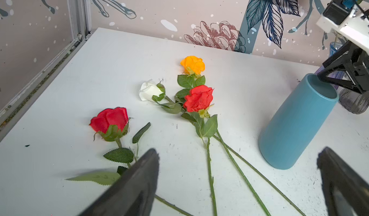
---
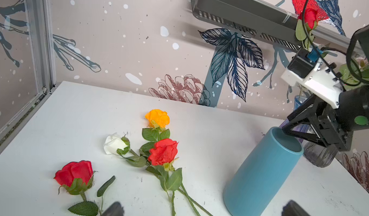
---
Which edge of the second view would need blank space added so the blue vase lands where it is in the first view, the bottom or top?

bottom

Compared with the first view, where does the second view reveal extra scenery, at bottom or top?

top

